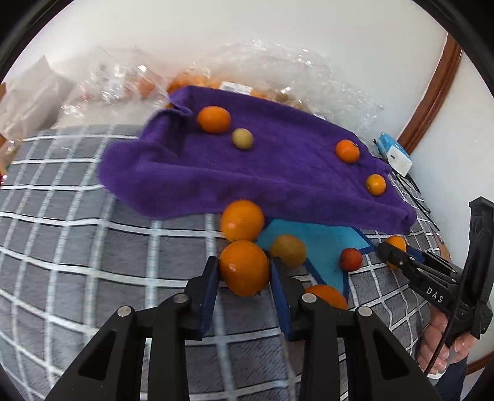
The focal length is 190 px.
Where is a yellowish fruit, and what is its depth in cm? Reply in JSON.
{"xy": [242, 138], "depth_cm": 20.0}
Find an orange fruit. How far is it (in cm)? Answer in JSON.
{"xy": [244, 265], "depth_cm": 10.6}
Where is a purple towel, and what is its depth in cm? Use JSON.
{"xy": [179, 170], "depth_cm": 11.9}
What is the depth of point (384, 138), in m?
0.44
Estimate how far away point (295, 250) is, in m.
0.13
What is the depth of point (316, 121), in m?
0.29
